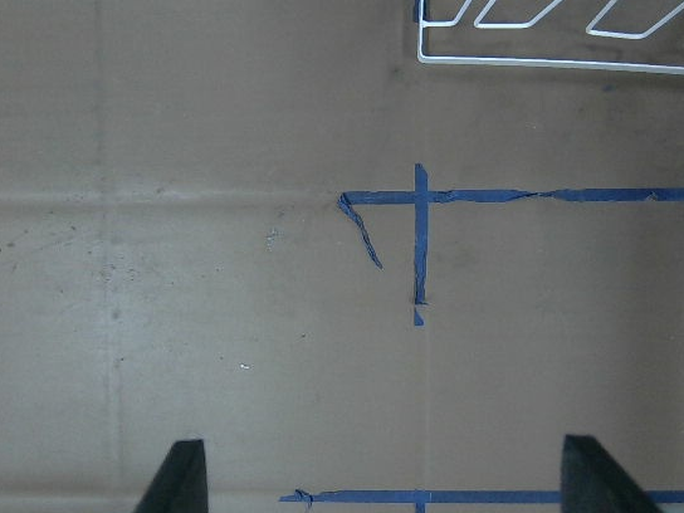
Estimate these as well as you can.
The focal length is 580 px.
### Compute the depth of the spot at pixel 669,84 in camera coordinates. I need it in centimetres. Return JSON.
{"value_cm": 44.7}

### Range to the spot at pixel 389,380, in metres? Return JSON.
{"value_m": 0.467}

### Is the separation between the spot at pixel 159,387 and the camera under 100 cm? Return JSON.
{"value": true}

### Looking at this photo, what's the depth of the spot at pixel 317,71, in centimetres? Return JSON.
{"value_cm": 45.2}

